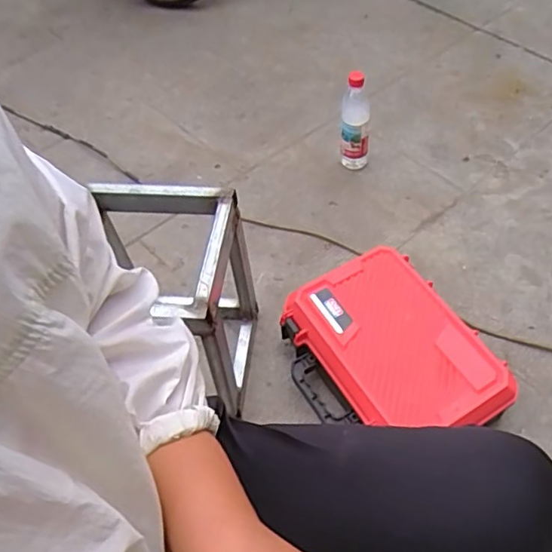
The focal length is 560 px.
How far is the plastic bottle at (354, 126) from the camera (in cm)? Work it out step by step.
Edge pixels: (356, 69), (354, 170)
Physical size: about 23.8 cm
Size in pixels = sqrt((356 - 354)^2 + (170 - 69)^2) = 101 px
Distance = focal length * physical size / size in pixels = 560 * 23.8 / 101 = 132.0 cm
